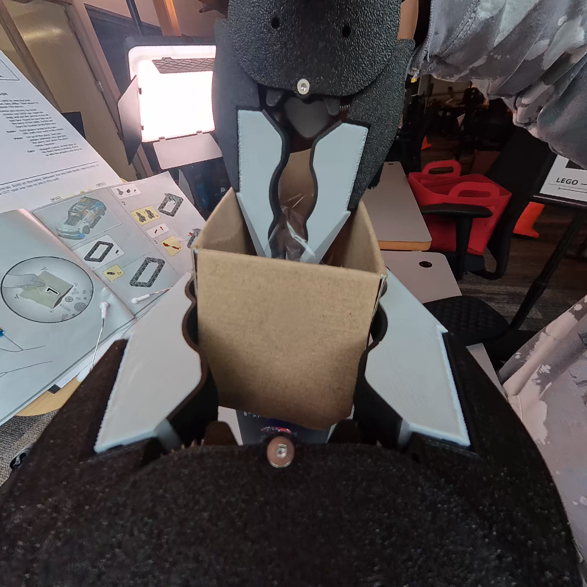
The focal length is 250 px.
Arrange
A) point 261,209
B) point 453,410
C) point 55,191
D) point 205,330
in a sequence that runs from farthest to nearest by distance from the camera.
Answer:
1. point 55,191
2. point 261,209
3. point 205,330
4. point 453,410

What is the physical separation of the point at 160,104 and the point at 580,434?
2.823 ft

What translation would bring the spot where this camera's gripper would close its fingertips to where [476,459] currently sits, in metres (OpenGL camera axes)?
(0.040, -0.051, 0.098)

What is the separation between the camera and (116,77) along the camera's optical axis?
3.829 metres

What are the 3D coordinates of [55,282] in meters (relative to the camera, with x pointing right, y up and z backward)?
(-0.308, 0.015, -0.319)

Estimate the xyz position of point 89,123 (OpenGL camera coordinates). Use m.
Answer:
(-2.979, 2.471, -3.589)

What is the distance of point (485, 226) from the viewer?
102.9 cm

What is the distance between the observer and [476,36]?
16.9 cm

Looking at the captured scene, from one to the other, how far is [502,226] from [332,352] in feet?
4.205

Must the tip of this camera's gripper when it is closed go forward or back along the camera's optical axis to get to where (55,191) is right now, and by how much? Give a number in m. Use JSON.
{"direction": "forward", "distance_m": 0.199}

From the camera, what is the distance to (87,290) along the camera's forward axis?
0.346 meters

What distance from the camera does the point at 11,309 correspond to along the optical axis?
28.6 centimetres

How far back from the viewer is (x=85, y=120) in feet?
11.615

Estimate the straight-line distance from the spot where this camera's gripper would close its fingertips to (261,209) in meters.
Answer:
0.041

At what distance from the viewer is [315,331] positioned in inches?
3.67

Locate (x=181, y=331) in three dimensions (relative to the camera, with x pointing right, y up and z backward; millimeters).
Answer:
(-40, -14, -88)

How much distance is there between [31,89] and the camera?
371mm

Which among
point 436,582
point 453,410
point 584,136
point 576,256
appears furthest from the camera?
point 576,256

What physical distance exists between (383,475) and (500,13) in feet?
0.889

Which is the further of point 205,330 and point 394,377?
point 205,330

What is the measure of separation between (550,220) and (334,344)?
339.7cm

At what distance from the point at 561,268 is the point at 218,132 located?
8.416ft

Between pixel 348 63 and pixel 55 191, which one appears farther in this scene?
pixel 55 191

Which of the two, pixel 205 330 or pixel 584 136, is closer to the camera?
pixel 205 330

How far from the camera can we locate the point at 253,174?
139mm

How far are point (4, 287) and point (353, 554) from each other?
42.3 cm

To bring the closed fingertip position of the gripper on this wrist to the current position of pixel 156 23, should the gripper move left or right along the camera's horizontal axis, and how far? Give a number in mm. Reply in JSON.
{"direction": "left", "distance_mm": 2194}
